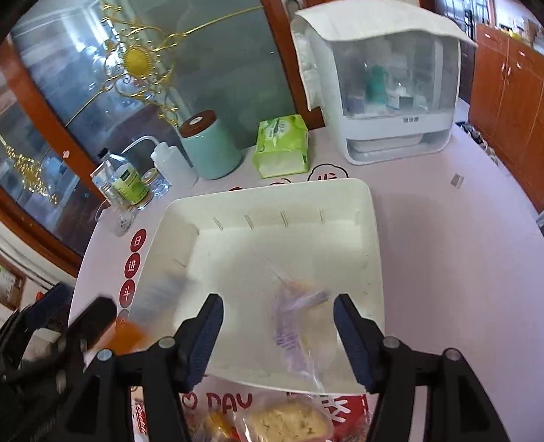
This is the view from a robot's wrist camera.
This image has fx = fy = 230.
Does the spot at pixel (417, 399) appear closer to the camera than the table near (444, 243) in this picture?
Yep.
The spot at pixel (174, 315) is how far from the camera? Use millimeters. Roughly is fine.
Roughly 320 millimeters.
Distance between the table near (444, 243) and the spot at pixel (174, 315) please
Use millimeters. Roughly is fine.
That's roughly 436 millimeters.
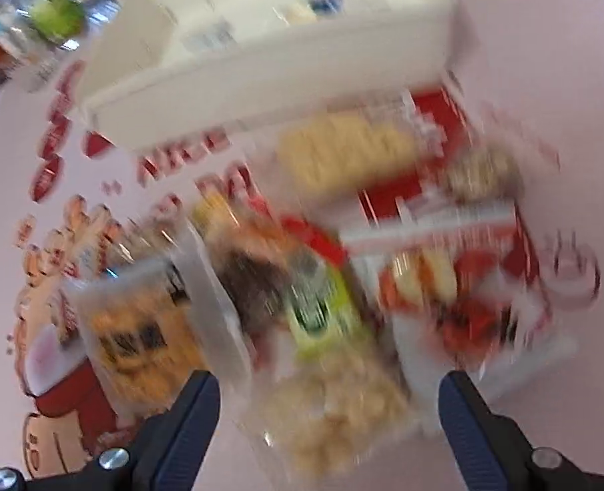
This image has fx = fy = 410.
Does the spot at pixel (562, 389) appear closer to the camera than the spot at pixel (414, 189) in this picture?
Yep.
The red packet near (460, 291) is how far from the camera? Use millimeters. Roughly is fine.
Roughly 177 millimeters.
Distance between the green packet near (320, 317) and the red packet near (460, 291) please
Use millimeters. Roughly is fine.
That's roughly 80 millimeters.
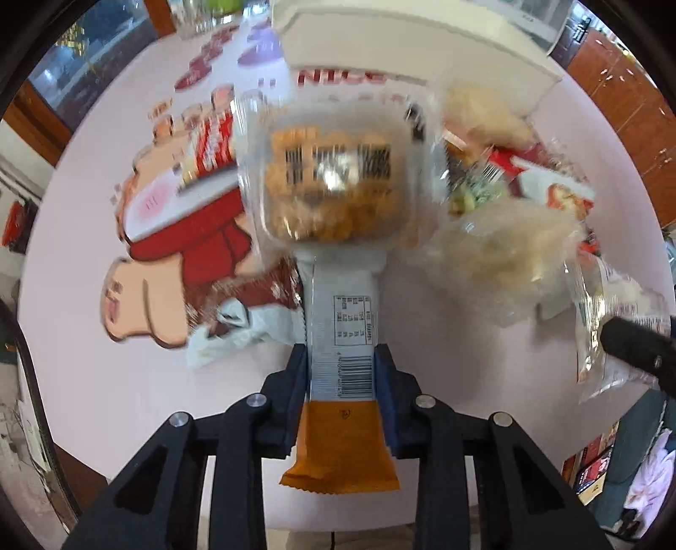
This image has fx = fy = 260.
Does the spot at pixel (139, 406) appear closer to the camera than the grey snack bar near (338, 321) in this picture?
Nope.
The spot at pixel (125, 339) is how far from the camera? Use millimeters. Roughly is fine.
Roughly 144 millimeters.
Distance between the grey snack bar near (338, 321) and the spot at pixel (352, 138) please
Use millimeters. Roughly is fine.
That's roughly 81 millimeters.
